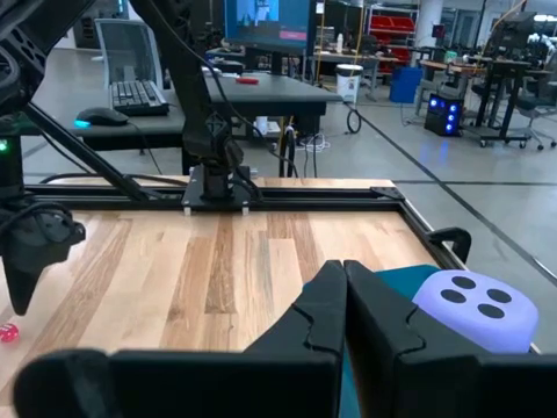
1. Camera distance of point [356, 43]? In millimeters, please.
About 4879 mm.
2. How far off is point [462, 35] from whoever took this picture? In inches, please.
About 194 in.
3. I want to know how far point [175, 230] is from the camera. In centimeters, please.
About 66 cm.
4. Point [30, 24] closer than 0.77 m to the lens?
Yes.
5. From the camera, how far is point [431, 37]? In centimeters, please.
About 505 cm.
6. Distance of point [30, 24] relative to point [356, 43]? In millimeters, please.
About 5093 mm.
